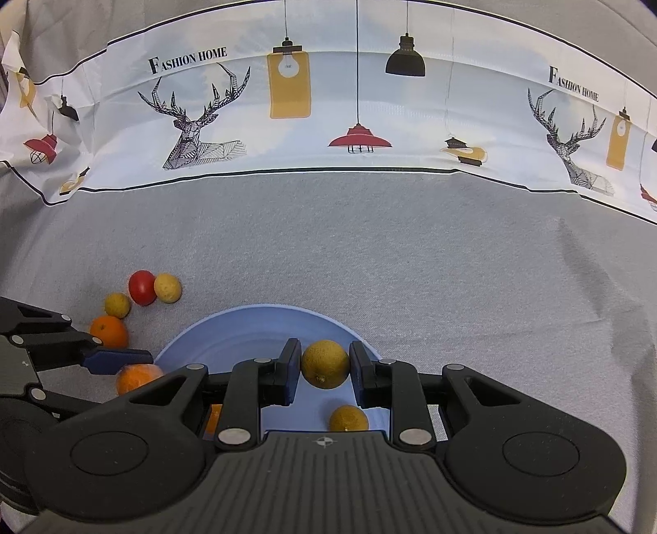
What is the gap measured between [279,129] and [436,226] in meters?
0.254

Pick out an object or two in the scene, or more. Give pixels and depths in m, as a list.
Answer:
- small yellow-brown fruit [325,363]: 0.130 m

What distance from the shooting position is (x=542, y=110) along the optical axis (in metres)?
0.348

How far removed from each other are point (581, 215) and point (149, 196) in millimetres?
570

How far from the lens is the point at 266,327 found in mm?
230

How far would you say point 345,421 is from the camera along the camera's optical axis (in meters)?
0.183

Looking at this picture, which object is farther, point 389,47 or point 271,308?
point 389,47

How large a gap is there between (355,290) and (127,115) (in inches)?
18.81

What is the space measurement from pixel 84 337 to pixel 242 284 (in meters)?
0.150

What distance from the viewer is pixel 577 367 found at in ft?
0.678

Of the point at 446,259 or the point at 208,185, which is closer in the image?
the point at 446,259

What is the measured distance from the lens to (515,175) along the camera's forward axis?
0.341 meters

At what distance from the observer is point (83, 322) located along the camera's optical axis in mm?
244

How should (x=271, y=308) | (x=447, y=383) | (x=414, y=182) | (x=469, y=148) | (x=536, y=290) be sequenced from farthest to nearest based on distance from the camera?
(x=469, y=148) > (x=414, y=182) > (x=536, y=290) > (x=271, y=308) > (x=447, y=383)

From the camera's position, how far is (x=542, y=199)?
31.8cm

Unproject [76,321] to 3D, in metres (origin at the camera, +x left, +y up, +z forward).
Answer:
(0.265, -0.048, 0.244)

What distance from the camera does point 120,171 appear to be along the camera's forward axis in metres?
0.369

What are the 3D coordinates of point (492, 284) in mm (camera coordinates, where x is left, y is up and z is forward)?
(-156, -8, 259)
